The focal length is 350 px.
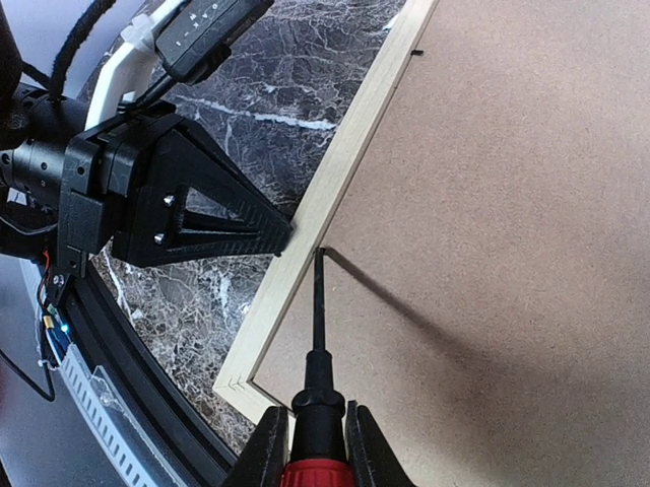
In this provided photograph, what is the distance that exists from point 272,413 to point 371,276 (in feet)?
0.320

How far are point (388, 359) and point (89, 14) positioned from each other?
0.190 m

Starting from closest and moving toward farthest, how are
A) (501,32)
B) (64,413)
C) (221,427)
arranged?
1. (501,32)
2. (221,427)
3. (64,413)

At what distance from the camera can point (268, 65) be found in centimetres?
25.1

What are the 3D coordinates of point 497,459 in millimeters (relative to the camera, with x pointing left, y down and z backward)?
(-83, 99, -123)

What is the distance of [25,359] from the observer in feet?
1.076

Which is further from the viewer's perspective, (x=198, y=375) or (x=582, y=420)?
(x=198, y=375)

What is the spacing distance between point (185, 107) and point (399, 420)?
0.951 ft

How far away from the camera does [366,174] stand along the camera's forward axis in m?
0.178

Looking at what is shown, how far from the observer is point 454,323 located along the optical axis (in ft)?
0.481

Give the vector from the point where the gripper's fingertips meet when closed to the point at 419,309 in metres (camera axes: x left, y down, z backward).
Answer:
(-0.048, -0.021, -0.060)

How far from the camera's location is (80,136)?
10.5cm

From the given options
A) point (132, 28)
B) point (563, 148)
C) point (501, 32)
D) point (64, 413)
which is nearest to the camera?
point (132, 28)

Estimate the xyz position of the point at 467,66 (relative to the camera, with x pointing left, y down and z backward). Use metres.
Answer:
(-0.086, -0.100, -0.166)

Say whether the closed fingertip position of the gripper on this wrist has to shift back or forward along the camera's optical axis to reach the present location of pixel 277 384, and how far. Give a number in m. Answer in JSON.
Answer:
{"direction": "forward", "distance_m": 0.079}

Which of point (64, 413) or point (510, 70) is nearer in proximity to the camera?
point (510, 70)

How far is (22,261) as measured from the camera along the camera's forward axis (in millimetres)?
371

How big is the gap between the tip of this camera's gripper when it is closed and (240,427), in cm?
13.2

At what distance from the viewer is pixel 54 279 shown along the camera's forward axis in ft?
0.976

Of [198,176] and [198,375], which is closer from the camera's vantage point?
[198,176]

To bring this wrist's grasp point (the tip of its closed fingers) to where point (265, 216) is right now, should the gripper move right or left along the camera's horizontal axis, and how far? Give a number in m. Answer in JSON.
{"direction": "left", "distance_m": 0.024}

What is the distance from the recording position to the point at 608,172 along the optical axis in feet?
0.416

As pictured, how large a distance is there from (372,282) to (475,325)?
2.10 inches

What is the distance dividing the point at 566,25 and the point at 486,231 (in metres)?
0.147

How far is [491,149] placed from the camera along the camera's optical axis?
15.4 cm

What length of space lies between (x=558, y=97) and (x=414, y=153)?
0.088 m

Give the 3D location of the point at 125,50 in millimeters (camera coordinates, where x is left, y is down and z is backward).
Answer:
(75, -77, -109)
